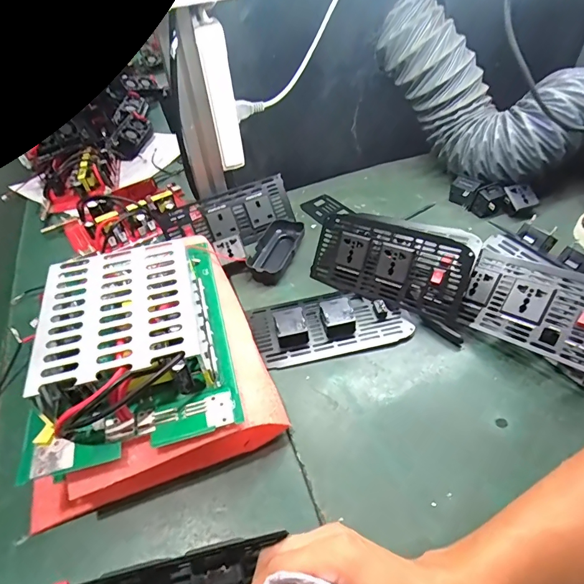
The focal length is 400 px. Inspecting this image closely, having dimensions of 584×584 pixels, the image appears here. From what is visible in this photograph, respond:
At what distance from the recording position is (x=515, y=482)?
1.131 ft

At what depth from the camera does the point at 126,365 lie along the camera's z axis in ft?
1.092

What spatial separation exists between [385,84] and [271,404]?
0.509m

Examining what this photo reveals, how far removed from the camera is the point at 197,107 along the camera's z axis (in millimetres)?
502

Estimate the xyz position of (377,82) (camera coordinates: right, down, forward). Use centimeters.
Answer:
(13.0, -31.9, 61.7)

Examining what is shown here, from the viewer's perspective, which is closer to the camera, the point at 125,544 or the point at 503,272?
the point at 125,544

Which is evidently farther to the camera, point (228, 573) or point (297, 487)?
point (297, 487)

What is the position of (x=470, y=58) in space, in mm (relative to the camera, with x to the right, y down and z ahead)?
(252, -328, 569)

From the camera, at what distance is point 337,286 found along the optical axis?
52.1 cm

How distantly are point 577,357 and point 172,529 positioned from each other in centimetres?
40.0

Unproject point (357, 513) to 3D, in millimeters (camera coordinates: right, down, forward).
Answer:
(56, 191, 349)

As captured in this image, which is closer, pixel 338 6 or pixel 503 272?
pixel 503 272

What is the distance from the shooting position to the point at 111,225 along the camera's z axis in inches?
24.12

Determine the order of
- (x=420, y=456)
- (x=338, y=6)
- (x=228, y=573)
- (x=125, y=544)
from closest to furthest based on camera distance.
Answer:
(x=228, y=573) → (x=125, y=544) → (x=420, y=456) → (x=338, y=6)

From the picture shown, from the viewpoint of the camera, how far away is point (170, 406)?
1.184ft

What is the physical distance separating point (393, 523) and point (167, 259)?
323 mm

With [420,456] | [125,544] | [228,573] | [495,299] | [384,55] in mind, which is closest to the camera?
[228,573]

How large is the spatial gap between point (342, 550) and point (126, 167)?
0.771m

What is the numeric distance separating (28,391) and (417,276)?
39.0 centimetres

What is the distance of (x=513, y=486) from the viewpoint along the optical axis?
1.124ft

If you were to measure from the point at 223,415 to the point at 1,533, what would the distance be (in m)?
0.217

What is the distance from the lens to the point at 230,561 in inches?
10.86

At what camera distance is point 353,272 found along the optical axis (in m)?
0.505
